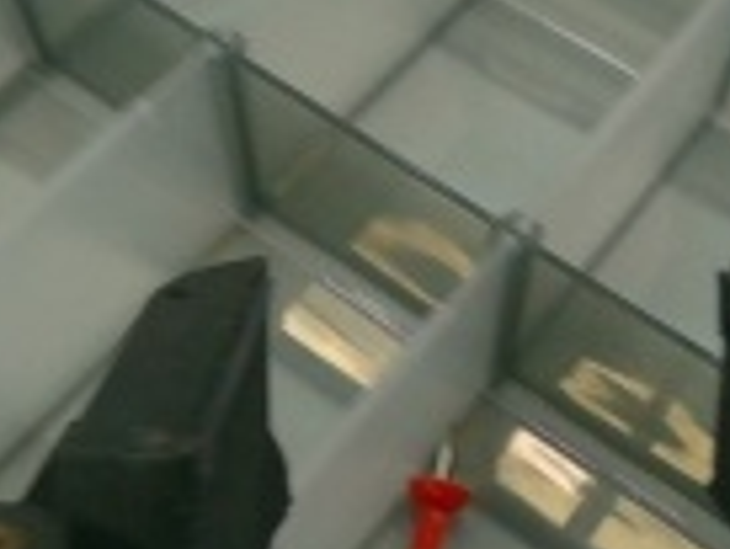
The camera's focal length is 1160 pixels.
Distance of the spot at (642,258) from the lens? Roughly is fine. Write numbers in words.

eighteen centimetres

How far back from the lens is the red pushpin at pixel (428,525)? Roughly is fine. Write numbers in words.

sixteen centimetres

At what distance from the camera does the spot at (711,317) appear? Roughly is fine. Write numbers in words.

eighteen centimetres

